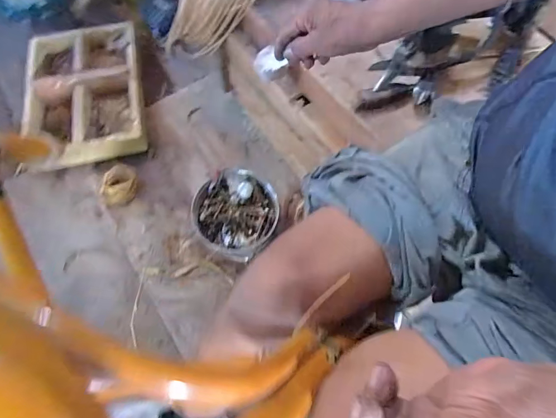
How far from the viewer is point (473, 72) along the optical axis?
0.580 m

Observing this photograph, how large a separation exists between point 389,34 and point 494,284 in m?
0.268

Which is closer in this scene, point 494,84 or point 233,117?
point 494,84

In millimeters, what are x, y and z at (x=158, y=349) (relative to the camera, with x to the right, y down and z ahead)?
(-224, 263, 686)

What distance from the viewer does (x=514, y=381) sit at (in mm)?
197

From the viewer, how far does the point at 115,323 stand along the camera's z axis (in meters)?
0.693

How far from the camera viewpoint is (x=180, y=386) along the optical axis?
0.215m

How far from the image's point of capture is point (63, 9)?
3.292ft

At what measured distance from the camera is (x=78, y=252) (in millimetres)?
734

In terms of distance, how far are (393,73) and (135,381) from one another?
0.501m

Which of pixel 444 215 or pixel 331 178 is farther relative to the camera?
pixel 331 178

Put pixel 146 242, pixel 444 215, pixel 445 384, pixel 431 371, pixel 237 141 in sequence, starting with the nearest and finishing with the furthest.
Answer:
pixel 445 384 < pixel 431 371 < pixel 444 215 < pixel 146 242 < pixel 237 141

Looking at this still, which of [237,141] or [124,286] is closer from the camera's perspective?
[124,286]

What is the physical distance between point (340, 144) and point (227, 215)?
0.292 m

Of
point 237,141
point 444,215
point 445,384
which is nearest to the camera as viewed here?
point 445,384

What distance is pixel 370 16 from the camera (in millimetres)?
377

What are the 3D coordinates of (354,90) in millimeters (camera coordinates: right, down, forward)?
(118, -183, 566)

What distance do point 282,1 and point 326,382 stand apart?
57.9cm

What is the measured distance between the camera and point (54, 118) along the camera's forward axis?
2.858ft

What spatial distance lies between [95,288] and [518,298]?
2.280 ft

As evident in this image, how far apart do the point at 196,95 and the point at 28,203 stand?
0.424 m

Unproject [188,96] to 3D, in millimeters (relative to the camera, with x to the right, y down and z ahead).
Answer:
(-213, -267, 876)

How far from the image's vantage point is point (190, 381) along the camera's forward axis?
221mm
